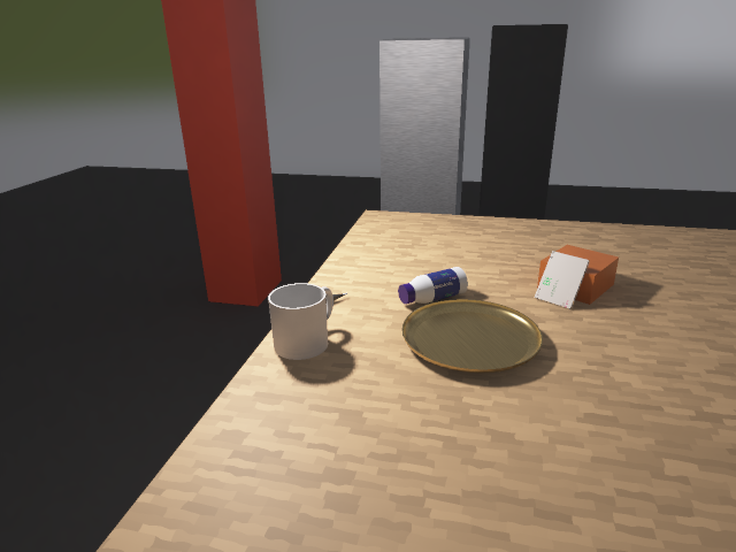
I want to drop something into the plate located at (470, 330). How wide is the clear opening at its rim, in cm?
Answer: 18.1
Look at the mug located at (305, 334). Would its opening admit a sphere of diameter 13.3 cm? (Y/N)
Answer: N
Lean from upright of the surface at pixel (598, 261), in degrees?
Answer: 90
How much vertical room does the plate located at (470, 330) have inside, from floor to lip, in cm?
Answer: 1.3
